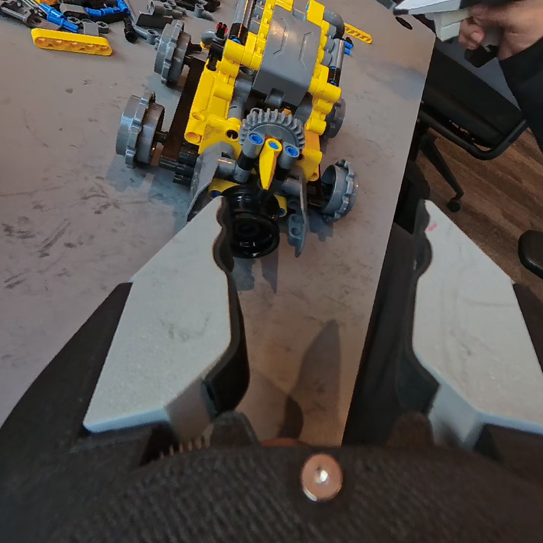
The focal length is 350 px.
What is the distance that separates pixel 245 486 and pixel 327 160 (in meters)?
0.241

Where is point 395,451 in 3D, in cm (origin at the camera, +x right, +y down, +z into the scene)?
(1.9, 2.7, 5.4)

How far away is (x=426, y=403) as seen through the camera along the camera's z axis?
0.227ft

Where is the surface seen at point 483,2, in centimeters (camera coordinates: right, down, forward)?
(21.2, -26.9, 29.3)

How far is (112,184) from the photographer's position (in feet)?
0.615

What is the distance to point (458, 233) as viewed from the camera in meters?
0.100

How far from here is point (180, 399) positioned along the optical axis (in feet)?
0.230

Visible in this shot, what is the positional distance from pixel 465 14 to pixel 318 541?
1.478ft

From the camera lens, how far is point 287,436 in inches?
6.15

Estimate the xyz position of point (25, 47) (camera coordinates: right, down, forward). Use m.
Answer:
(-0.138, -0.131, 0.213)

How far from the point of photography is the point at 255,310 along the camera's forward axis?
0.179m

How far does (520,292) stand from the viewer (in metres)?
0.079

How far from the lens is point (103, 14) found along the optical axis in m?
0.245

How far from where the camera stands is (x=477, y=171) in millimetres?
1786

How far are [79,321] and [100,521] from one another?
113 mm
